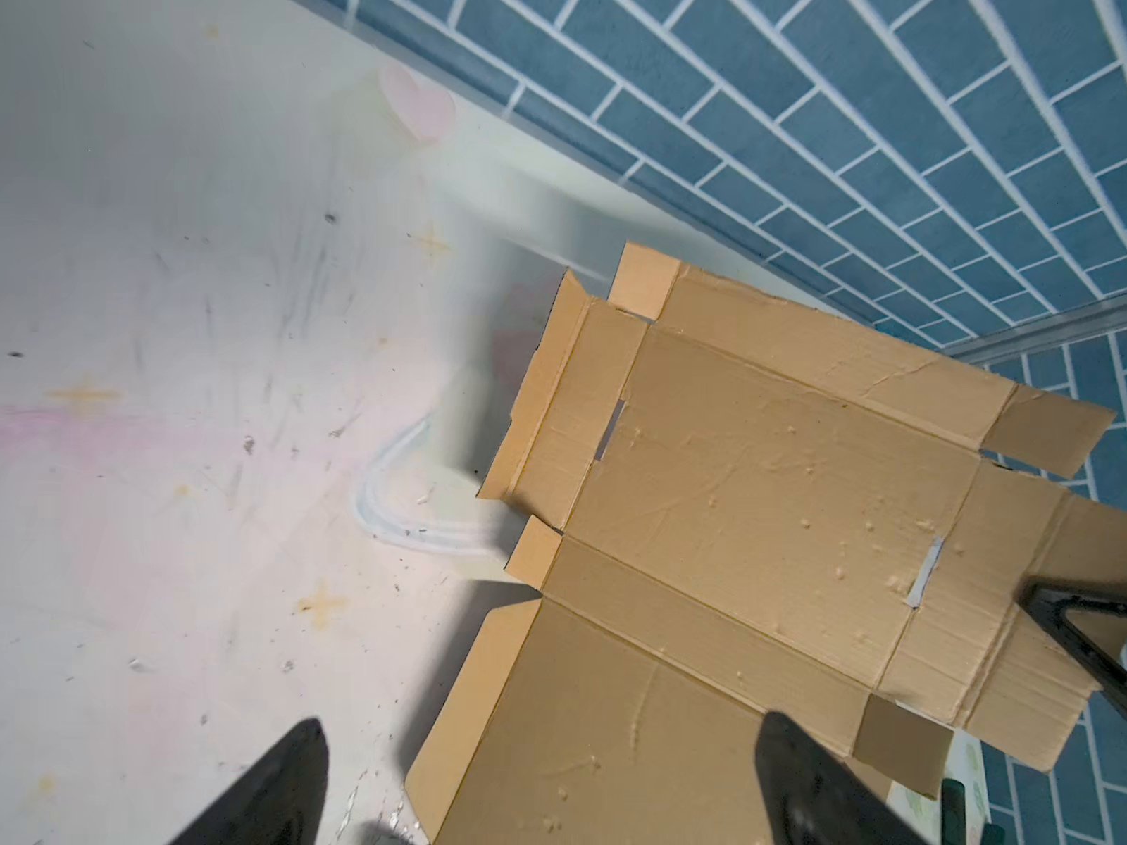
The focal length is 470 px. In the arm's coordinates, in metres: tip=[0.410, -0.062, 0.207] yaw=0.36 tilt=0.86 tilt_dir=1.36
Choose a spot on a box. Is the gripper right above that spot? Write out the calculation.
Box: at (779, 547)
Going straight down, the gripper lands at: (340, 640)
Offset right in the image ≈ 0.215 m
Offset up in the image ≈ 0.044 m
Image right, in the arm's axes = (cos(yaw), sin(yaw)) = (cos(0.36), sin(0.36)) = (0.936, 0.352)
Image up, in the arm's axes = (-sin(yaw), cos(yaw)) = (-0.352, 0.936)
Move = offset right × image right + offset up × image up = 0.215 × (0.936, 0.352) + 0.044 × (-0.352, 0.936) = (0.186, 0.117) m
New position = tip + move = (0.410, -0.062) + (0.186, 0.117) = (0.596, 0.055) m
Distance to move = √(0.186² + 0.117²) = 0.220 m
Lined up (within 0.02 m)? 0.220 ≥ 0.02, so no
